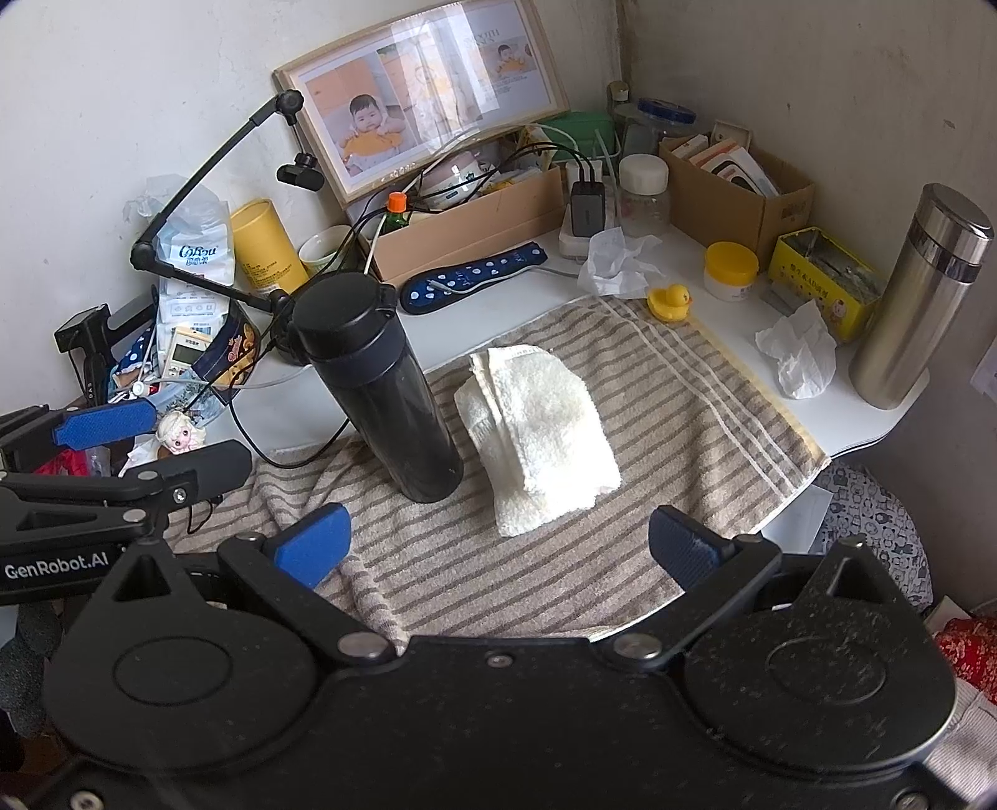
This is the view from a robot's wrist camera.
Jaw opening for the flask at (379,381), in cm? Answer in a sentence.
The span of the flask at (379,381) from edge to edge is 6 cm.

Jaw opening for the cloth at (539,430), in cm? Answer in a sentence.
The span of the cloth at (539,430) from edge to edge is 11 cm.

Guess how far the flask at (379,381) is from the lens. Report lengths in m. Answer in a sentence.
The camera sees the flask at (379,381) at a depth of 0.28 m.

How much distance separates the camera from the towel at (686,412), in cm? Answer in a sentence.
The towel at (686,412) has a depth from the camera of 41 cm.

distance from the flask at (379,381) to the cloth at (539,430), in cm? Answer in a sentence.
The segment joining the flask at (379,381) and the cloth at (539,430) has a length of 15 cm.

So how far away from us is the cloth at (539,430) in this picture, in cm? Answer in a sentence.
The z-distance from the camera to the cloth at (539,430) is 37 cm.

